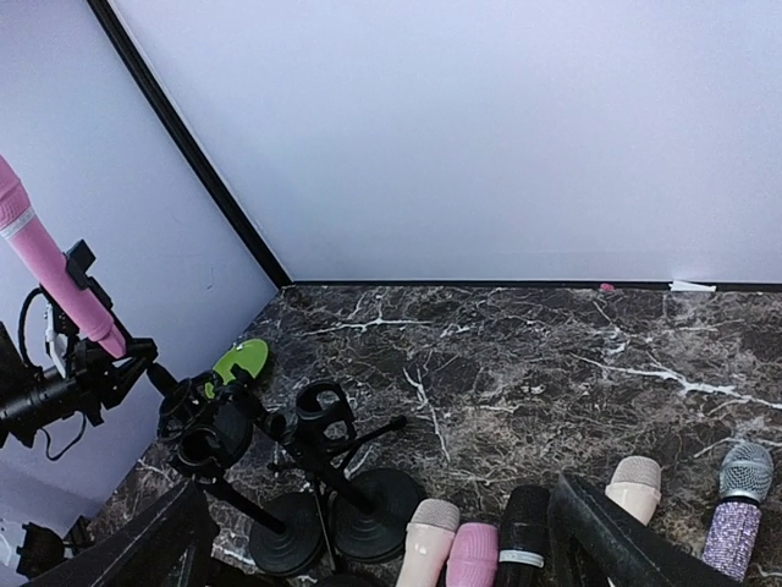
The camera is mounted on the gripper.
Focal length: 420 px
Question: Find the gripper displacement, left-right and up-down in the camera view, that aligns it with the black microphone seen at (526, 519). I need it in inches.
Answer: right 5 inches, down 8 inches

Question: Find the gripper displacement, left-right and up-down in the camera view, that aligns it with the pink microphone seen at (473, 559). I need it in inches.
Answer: right 3 inches, down 9 inches

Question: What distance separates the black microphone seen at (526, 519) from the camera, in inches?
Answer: 12 inches

